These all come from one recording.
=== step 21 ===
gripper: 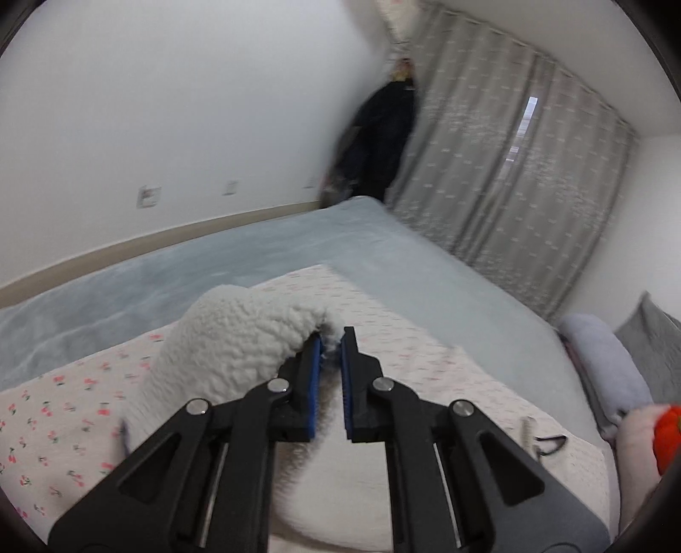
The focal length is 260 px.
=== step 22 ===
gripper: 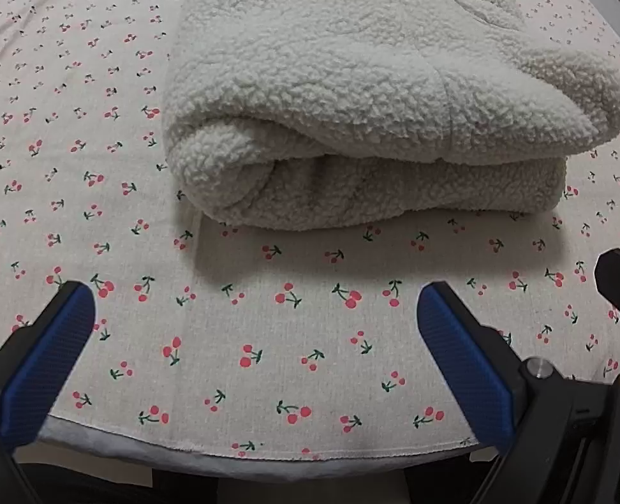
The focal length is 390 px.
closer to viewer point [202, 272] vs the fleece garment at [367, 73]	The fleece garment at [367, 73].
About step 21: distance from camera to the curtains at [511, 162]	1.72 m.
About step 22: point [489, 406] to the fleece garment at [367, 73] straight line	0.15 m.
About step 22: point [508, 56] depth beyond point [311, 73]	0.03 m.
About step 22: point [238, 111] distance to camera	0.17 m.
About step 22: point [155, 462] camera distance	0.20 m.
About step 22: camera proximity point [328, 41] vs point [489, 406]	Point [489, 406].
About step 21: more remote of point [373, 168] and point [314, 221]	Point [373, 168].
